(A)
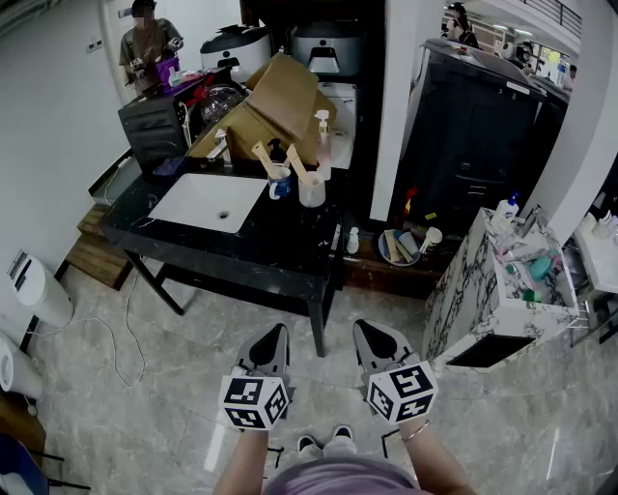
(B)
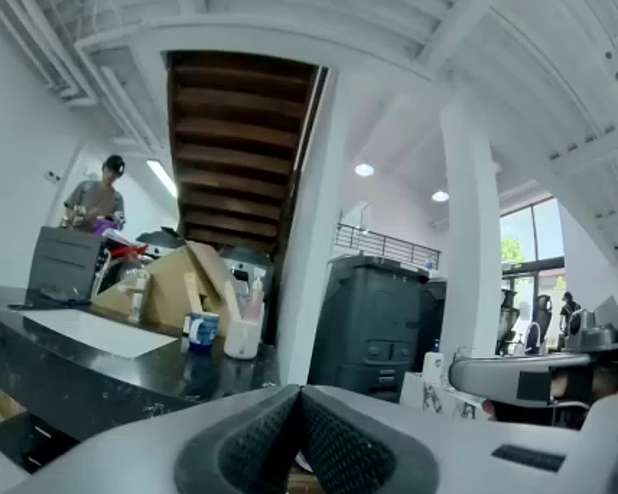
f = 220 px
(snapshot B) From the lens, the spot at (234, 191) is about 93.5 inches away.
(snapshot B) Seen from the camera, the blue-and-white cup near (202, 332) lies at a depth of 18.9 inches.
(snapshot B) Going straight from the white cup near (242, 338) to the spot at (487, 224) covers 53.0 inches.
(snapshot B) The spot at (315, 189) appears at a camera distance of 51.6 inches.
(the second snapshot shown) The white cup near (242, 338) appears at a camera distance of 18.9 inches.
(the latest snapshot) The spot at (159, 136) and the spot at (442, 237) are 177.3 inches apart.
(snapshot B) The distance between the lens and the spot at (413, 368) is 44.4 inches.
